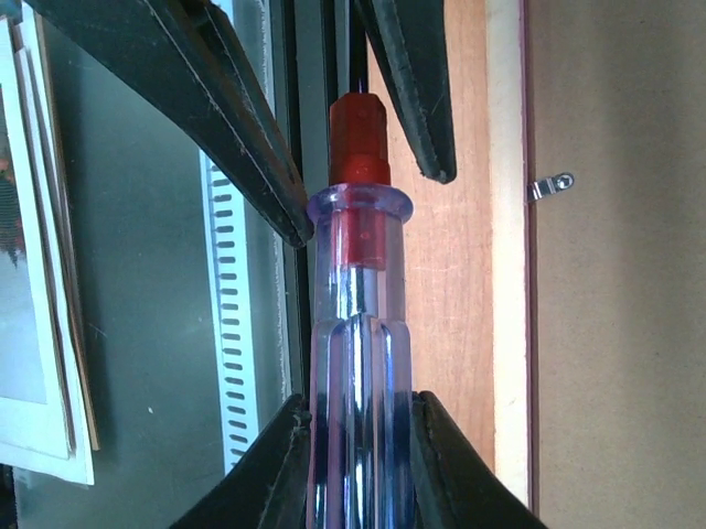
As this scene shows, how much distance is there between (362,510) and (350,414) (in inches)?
0.64

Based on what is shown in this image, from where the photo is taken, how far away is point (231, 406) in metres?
0.320

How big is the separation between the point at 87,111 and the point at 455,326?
37.1 cm

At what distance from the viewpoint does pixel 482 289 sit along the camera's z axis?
222mm

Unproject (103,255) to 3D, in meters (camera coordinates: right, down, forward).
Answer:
(-0.225, -0.007, 0.386)

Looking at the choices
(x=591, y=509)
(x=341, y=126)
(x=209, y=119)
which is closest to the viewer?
(x=209, y=119)

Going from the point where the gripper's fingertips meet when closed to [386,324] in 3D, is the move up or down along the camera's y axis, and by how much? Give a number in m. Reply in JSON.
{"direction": "up", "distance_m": 0.020}

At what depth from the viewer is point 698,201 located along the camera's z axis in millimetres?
171

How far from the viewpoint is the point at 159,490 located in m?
0.373

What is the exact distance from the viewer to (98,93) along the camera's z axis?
37.3 cm

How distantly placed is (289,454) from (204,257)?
27.6cm

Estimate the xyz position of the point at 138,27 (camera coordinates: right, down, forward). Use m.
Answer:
(-0.033, -0.037, 0.067)

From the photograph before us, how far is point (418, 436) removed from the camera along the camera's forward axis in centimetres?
7.4

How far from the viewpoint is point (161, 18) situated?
0.067 metres

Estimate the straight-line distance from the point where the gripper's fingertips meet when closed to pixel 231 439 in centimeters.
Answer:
26.5

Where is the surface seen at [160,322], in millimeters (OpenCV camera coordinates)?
(-158, 49, 354)

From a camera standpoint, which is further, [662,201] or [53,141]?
[53,141]

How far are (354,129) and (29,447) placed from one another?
1.751 ft

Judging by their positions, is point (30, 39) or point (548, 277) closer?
point (548, 277)

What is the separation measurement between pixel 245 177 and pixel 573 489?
212 mm

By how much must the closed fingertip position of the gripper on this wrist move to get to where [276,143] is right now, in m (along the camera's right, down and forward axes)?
(-0.020, -0.061, 0.008)

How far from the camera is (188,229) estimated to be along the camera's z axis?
0.329m

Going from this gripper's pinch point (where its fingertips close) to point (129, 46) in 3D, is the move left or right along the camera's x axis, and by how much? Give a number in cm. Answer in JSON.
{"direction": "left", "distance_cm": 3.7}

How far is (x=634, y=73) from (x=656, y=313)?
0.332 ft

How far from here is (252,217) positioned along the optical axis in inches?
11.55

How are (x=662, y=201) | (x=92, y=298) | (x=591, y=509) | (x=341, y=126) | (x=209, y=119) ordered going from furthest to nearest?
1. (x=92, y=298)
2. (x=591, y=509)
3. (x=662, y=201)
4. (x=341, y=126)
5. (x=209, y=119)

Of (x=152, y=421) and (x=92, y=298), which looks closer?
(x=152, y=421)
